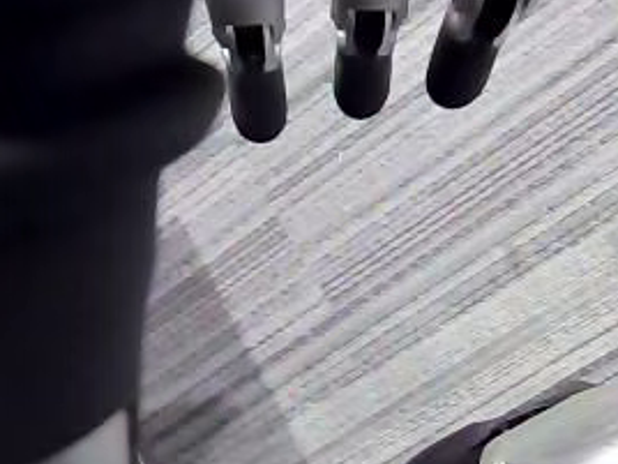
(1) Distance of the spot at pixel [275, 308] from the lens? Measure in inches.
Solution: 25.6
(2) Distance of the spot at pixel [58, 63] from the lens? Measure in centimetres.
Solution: 4.8
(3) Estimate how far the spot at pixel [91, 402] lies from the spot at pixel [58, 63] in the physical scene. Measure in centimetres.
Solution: 3.1
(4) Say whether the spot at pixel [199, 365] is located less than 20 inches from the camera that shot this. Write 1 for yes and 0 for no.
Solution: 0
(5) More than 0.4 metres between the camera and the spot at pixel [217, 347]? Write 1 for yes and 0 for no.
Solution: 1
